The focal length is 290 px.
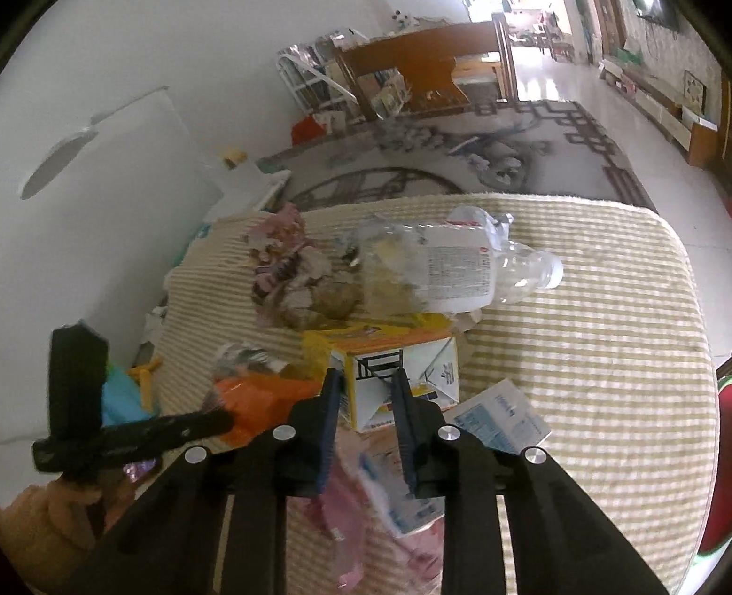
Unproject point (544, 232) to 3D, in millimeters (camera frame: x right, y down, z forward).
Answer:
(186, -69, 255)

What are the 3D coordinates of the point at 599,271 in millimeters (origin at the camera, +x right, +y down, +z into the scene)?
(220, -26, 206)

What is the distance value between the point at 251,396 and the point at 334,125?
41.34 inches

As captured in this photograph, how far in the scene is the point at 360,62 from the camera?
52.1 centimetres

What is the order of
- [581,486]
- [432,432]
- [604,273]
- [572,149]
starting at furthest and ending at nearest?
[572,149]
[604,273]
[581,486]
[432,432]

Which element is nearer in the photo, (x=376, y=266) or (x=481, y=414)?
(x=481, y=414)

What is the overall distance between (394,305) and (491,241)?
78 millimetres

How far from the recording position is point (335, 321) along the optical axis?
27.5cm

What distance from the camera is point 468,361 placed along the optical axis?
0.219 meters

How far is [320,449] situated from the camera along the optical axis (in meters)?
0.072

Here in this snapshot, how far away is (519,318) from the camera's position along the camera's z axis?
221 mm

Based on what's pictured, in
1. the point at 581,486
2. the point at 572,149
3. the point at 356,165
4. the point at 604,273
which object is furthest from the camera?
the point at 356,165

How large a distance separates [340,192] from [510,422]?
1.356ft

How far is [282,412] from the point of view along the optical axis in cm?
18.6

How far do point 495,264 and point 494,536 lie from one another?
0.160m

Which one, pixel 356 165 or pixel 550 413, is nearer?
pixel 550 413

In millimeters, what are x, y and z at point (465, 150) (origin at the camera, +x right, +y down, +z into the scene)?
(156, -232, 393)

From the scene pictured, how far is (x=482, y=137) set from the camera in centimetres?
40.0

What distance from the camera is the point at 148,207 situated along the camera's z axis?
50.0 cm

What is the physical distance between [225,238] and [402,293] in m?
0.410

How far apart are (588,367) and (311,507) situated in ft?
0.836

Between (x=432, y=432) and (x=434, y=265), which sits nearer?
(x=432, y=432)

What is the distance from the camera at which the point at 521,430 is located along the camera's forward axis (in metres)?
0.138
